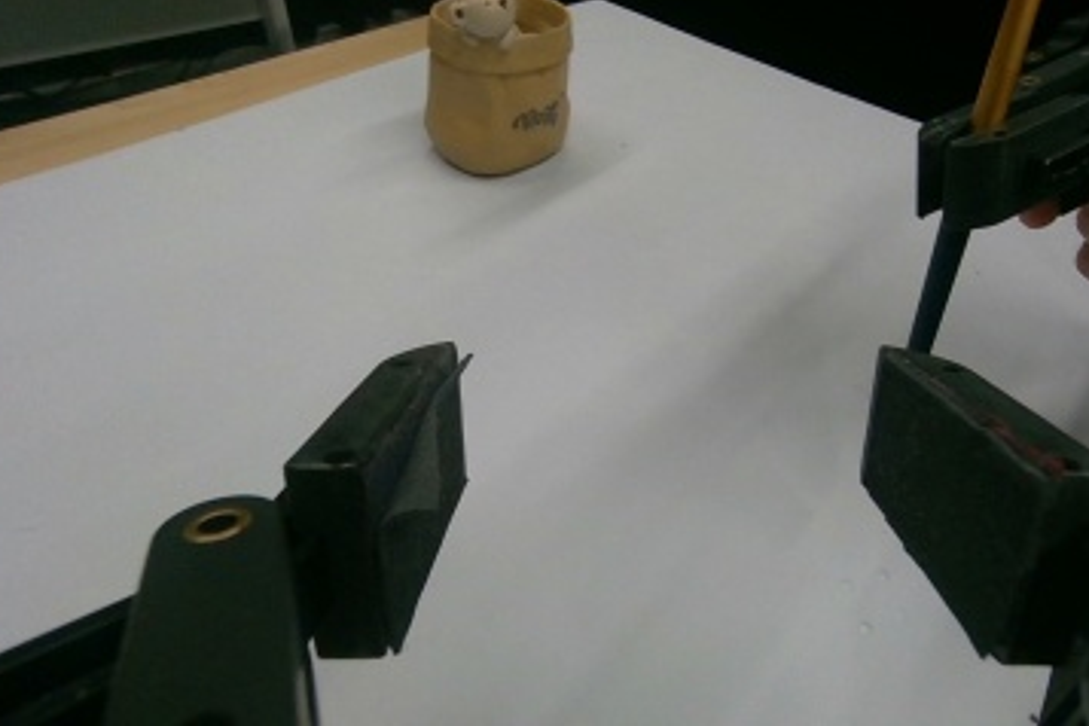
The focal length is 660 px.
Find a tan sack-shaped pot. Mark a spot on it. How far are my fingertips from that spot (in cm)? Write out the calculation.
Where the fingertips would meet: at (658, 404), depth: about 11.4 cm
Tan sack-shaped pot: at (498, 77), depth: about 34.5 cm
Ahead = object depth - fingertip depth = 34.5 - 11.4 = 23.1 cm
Right of the fingertips: about -6.3 cm
Down from the fingertips: about -15.5 cm
Total distance = sqrt(ahead^2 + right^2 + down^2) = sqrt(23.1^2 + (-6.3)^2 + (-15.5)^2) = 28.5 cm
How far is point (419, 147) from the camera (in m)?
0.404
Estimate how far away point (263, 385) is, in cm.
26.6
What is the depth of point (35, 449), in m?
0.235
